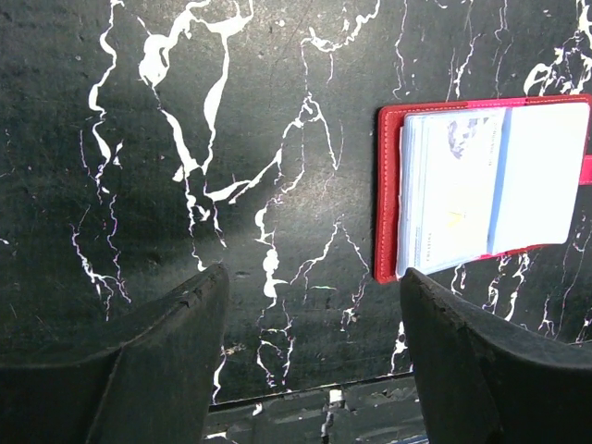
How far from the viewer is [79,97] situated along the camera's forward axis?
167 mm

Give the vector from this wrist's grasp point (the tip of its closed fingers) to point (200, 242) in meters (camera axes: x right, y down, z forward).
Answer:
(-0.054, -0.009, 0.054)

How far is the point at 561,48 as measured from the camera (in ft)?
0.770

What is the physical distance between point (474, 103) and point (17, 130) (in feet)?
0.737

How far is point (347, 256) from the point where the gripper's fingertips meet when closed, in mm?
87

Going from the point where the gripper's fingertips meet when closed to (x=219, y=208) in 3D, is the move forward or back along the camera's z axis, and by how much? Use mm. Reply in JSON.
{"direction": "forward", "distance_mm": 52}

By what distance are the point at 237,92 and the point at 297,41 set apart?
0.121 ft

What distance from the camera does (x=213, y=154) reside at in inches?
7.52

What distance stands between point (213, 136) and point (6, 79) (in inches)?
3.13

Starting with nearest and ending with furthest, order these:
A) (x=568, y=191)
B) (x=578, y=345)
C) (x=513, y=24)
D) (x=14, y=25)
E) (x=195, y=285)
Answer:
(x=195, y=285) → (x=14, y=25) → (x=513, y=24) → (x=568, y=191) → (x=578, y=345)

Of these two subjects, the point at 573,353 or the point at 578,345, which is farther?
the point at 578,345

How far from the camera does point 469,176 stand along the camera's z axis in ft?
0.743

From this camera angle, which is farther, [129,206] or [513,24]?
[513,24]

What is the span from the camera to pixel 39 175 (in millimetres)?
172

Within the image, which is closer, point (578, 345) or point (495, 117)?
point (495, 117)

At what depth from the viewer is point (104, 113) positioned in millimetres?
172

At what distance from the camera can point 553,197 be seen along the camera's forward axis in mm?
253

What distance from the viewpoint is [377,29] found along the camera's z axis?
196 mm

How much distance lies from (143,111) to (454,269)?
0.688ft

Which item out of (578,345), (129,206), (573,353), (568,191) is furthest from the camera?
(578,345)

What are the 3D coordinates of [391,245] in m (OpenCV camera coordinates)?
(0.057, 0.014, 0.233)

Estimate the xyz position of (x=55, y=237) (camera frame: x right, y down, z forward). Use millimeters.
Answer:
(-106, 7, 181)

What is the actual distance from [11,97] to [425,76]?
0.190 metres

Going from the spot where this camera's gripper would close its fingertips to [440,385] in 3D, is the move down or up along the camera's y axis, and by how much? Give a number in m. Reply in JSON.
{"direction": "down", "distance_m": 0.022}

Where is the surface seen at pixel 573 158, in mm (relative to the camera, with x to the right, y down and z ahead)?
(179, -41, 246)

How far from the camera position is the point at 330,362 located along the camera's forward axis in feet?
0.837

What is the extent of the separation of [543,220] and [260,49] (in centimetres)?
21.2
